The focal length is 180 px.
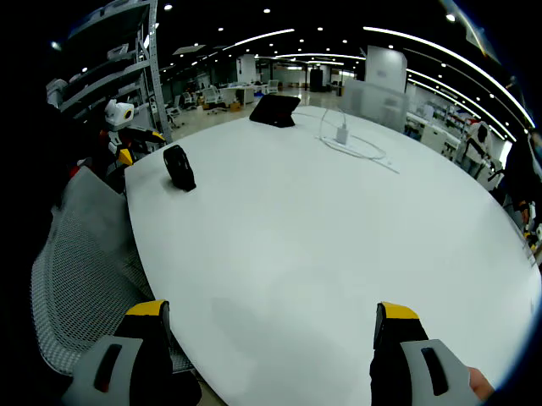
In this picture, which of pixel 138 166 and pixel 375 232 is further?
pixel 138 166

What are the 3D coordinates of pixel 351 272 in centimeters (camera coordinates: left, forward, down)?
(-9.9, 20.5, 7.4)

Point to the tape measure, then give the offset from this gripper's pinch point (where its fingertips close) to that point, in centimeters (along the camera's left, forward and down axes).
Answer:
(179,165), offset (20.6, 21.6, -16.9)

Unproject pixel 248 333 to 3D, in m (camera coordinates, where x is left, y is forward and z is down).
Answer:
(0.026, 0.159, 0.127)

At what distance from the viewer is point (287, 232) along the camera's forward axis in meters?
0.256

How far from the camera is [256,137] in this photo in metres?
0.513

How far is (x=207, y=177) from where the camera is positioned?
0.369m

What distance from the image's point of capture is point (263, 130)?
55.6 cm

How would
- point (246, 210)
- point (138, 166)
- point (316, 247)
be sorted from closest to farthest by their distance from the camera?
1. point (316, 247)
2. point (246, 210)
3. point (138, 166)

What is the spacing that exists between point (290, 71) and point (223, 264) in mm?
6510

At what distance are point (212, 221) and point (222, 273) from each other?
0.096 metres

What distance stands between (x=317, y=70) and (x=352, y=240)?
637.5 centimetres

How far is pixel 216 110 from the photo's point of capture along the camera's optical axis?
3621 mm

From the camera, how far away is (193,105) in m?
4.235

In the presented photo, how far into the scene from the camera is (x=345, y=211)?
0.280 metres

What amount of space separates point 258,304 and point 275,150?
36.9cm

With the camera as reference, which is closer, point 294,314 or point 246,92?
point 294,314

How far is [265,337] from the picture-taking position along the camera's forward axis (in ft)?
0.515

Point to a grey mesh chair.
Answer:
[75, 288]
